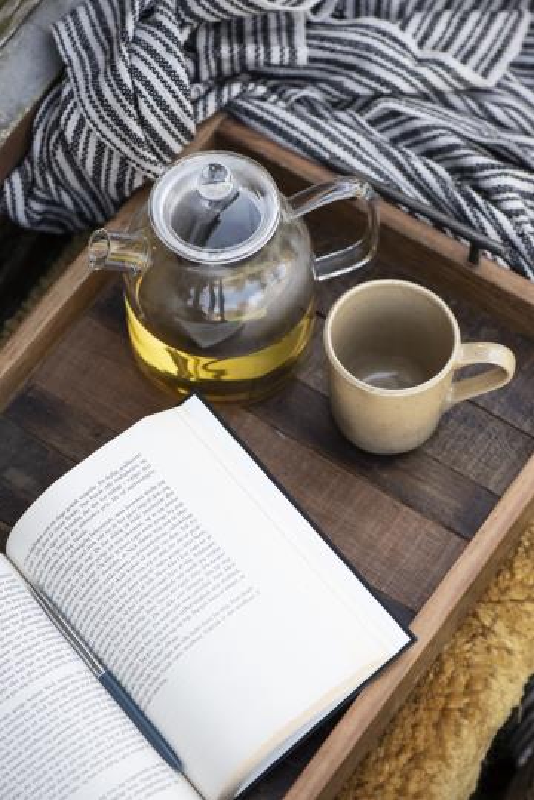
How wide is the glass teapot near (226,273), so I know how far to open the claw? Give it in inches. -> Approx. 6.9 inches.
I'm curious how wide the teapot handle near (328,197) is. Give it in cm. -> Approx. 6.0 centimetres.
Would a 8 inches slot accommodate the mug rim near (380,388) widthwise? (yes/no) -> Yes.
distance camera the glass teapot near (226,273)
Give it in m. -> Approx. 1.102 metres.
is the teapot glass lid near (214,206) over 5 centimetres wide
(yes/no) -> Yes.
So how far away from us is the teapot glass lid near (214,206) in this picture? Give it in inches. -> Approx. 43.0 inches.
